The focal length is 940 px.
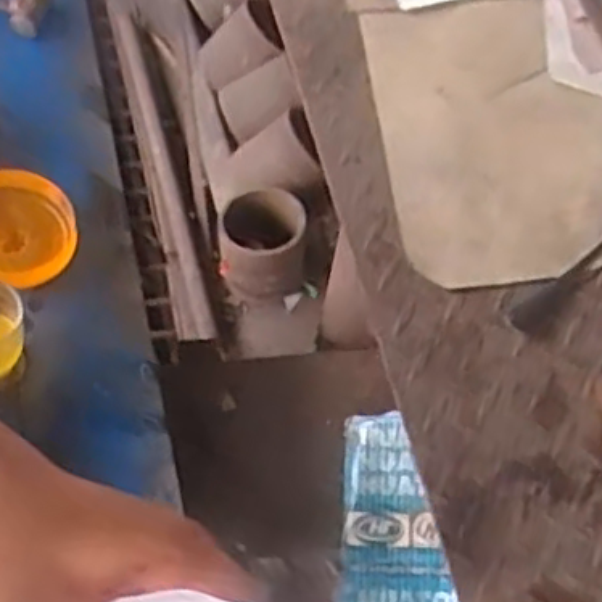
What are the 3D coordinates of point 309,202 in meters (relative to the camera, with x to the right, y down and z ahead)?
(0.014, -0.163, 1.596)

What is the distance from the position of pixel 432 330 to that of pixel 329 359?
50.5cm

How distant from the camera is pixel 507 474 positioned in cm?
52.6

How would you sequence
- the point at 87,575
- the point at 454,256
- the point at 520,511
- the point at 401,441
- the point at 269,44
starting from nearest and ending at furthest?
the point at 87,575 → the point at 520,511 → the point at 454,256 → the point at 401,441 → the point at 269,44

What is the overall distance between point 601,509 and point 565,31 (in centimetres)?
34.3

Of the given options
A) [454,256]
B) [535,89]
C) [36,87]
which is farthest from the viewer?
[36,87]

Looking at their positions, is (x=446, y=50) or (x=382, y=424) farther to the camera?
(x=382, y=424)

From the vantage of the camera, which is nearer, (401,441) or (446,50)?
(446,50)

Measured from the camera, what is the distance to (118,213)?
1.024 meters

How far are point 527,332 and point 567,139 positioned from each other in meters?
0.146

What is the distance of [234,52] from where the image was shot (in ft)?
5.970

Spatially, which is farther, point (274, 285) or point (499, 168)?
point (274, 285)

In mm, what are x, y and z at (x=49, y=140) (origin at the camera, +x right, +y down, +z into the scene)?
(-277, -175, 1038)

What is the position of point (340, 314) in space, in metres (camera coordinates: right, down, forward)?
(0.043, 0.016, 1.051)

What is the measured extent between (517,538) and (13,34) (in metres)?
0.889

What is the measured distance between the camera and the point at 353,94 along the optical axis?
0.672 m

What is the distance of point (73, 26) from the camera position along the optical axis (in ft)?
3.797

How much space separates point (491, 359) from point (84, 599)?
1.041ft

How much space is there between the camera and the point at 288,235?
1.569 m

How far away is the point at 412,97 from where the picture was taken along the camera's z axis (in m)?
0.659

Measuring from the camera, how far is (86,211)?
3.356 feet

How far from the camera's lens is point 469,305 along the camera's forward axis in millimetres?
580

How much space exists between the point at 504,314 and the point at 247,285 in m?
1.031
